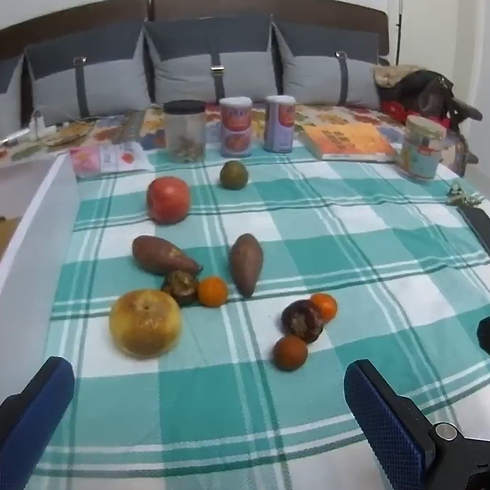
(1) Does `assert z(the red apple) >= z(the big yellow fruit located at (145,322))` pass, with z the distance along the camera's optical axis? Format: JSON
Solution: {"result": "yes"}
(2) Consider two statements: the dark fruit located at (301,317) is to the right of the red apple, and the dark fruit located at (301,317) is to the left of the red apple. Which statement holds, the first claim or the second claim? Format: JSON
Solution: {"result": "the first claim"}
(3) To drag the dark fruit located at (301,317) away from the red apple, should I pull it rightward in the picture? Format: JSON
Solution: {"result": "yes"}
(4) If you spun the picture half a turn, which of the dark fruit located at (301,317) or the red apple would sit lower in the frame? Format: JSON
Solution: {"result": "the red apple"}
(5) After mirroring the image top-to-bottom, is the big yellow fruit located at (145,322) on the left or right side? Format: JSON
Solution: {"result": "left"}
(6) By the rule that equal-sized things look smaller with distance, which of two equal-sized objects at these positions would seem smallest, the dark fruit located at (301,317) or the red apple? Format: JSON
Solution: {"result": "the red apple"}
